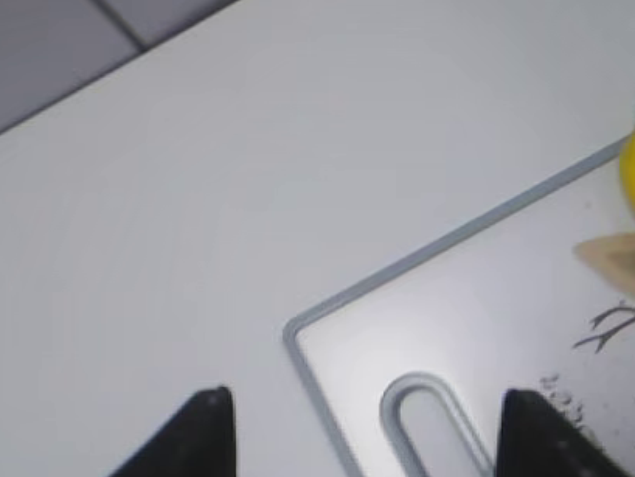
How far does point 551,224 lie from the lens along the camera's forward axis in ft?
1.27

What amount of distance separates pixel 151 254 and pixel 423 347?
16.9 cm

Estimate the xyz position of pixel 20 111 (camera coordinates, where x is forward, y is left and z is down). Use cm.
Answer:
(49.5, 18.7, -8.1)

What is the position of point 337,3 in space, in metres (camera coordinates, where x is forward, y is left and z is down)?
(0.465, -0.012, -0.143)

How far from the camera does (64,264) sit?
462 millimetres

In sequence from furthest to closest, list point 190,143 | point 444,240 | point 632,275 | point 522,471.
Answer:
point 190,143, point 444,240, point 632,275, point 522,471

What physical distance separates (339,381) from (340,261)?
66 mm

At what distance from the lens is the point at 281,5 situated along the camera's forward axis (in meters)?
0.47

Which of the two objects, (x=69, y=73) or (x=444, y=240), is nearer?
(x=444, y=240)

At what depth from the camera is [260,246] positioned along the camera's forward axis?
1.420ft

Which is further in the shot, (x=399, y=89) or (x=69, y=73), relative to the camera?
(x=69, y=73)

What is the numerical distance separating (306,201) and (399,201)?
0.176 ft

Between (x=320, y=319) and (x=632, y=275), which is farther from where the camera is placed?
(x=320, y=319)

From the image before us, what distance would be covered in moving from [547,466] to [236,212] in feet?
1.19

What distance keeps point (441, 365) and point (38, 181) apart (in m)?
0.28

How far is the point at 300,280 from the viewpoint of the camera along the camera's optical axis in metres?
0.42

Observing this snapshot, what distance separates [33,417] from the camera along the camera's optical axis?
1.439 ft

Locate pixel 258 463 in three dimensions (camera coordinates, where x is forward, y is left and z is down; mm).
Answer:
(398, 31, 117)

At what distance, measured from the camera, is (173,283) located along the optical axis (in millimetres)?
440

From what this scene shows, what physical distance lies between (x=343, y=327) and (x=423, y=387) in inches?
2.05

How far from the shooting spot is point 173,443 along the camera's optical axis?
9.8cm

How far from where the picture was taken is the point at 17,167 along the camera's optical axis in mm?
491

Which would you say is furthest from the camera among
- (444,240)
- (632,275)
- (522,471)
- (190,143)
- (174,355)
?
(190,143)
